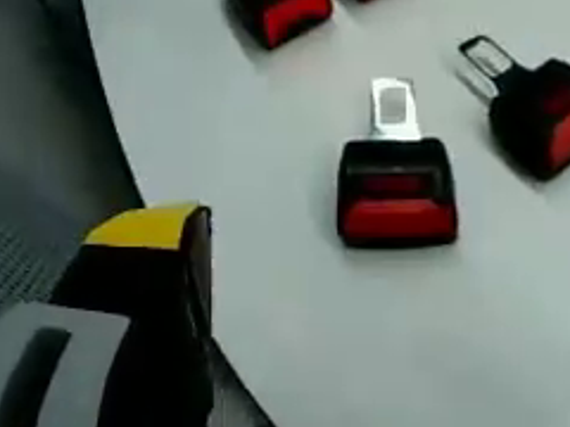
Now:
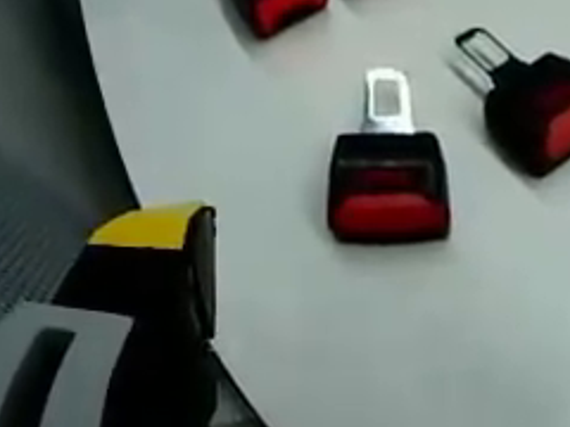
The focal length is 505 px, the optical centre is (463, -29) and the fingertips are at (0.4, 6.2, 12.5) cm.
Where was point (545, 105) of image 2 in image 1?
[549, 110]
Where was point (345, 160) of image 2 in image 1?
[353, 167]
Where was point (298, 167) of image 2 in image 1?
[306, 174]
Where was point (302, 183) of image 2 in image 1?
[311, 190]
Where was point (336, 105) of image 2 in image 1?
[342, 113]
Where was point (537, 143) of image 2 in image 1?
[542, 148]
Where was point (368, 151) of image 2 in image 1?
[375, 158]
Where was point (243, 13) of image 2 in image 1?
[248, 24]
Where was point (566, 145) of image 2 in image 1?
out of view
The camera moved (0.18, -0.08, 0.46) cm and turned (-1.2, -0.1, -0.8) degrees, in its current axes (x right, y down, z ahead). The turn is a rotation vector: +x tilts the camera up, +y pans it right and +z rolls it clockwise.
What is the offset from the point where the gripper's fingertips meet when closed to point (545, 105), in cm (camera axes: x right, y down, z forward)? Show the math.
In image 1: (549, 110)
Lens distortion: small
Without the rotation = (549, 110) rotated by (1.2, 0.1, 0.8) degrees = (548, 100)
Shift in y = 100 - 105 = -5 px, too small to triangulate
Depth ≈ 22.5 cm
Right of the camera ≈ 3.7 cm
Down from the camera ≈ 6.2 cm
From the fingertips = (right, down, depth) - fingertips = (3.7, 6.2, 22.5) - (0.4, 6.2, 12.5) = (3.3, 0.0, 10.0) cm
Between the fingers? no
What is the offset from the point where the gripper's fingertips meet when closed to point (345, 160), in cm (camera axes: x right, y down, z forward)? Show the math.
In image 1: (353, 167)
Lens distortion: too large to triangulate
Depth ≈ 19.9 cm
Right of the camera ≈ -5.0 cm
Down from the camera ≈ 8.0 cm
From the fingertips = (right, down, depth) - fingertips = (-5.0, 8.0, 19.9) - (0.4, 6.2, 12.5) = (-5.4, 1.8, 7.4) cm
Between the fingers? no
